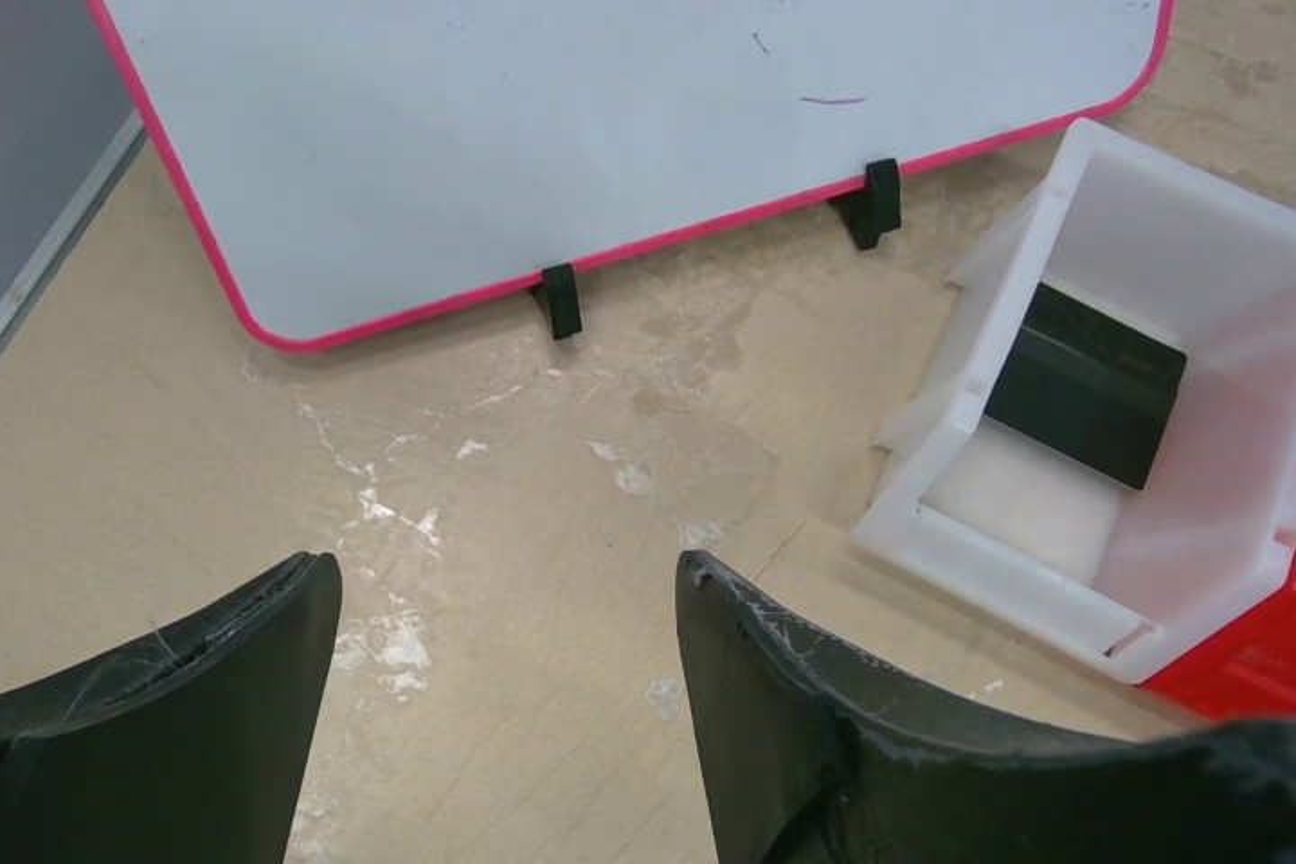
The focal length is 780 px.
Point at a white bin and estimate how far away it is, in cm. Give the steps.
Position in the image: (1118, 567)
Opposite edges: (1026, 631), (1227, 183)
Size in the image = √((1227 − 1026)² + (631 − 183)²) = 491 px
Actual size ≈ 18.6 cm
Distance = focal length × actual size ÷ size in the image = 780 × 18.6 ÷ 491 = 29.5 cm
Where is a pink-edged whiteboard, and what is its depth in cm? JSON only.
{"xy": [418, 148], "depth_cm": 30.1}
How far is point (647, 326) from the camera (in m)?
0.358
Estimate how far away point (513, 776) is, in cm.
31.2
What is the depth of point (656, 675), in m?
0.322
